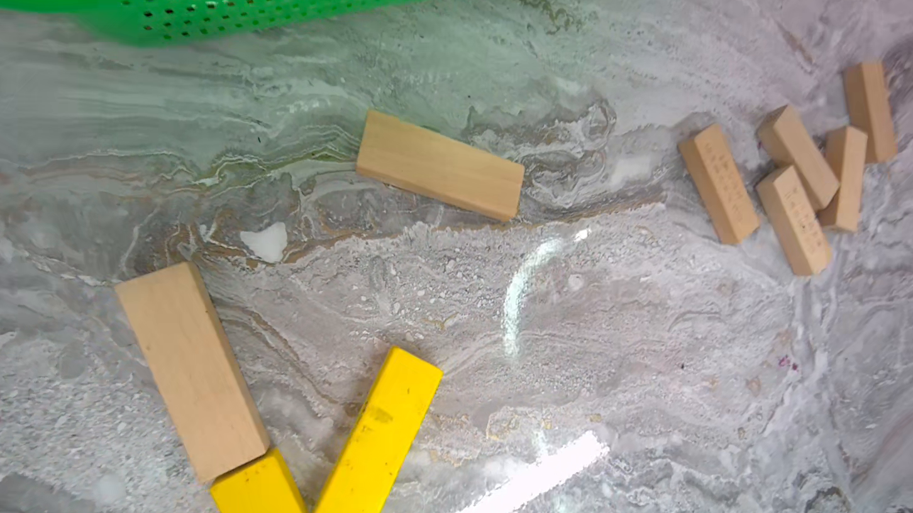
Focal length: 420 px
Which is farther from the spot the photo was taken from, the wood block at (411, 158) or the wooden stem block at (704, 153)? It's the wooden stem block.
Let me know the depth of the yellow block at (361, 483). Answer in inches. Its depth is about 8.3 inches.
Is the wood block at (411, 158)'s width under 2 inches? Yes.
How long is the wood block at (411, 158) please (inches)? Estimated 3.5 inches.
